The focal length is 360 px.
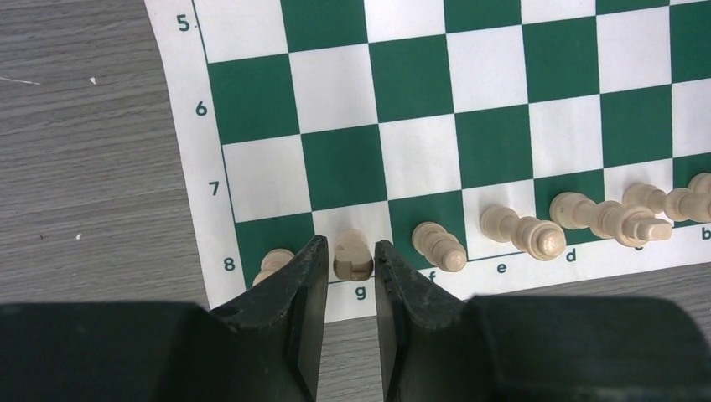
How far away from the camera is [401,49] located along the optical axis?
0.550 feet

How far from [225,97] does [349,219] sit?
80 mm

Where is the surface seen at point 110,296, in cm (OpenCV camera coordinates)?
(-11.9, 4.5, 17.4)

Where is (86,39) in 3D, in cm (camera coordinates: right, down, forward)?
(-12.0, -7.3, 16.0)

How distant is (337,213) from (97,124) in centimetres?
11.7

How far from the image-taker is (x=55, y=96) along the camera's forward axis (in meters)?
0.162

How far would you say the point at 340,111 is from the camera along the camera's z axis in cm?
16.9

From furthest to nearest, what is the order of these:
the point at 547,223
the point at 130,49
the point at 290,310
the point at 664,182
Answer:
the point at 664,182, the point at 130,49, the point at 547,223, the point at 290,310

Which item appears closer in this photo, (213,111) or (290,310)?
(290,310)

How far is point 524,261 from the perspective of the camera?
18.4 cm

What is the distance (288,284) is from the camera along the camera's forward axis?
93 millimetres

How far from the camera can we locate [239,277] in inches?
6.93

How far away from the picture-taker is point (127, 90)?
0.163 m

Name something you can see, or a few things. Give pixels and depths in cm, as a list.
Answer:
- flat green-and-white chequered board [495, 134]: 17.5 cm

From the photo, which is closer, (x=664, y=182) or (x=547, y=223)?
(x=547, y=223)

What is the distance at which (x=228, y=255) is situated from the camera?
6.86 inches

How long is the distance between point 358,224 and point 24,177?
0.156m

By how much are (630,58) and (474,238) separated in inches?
4.56
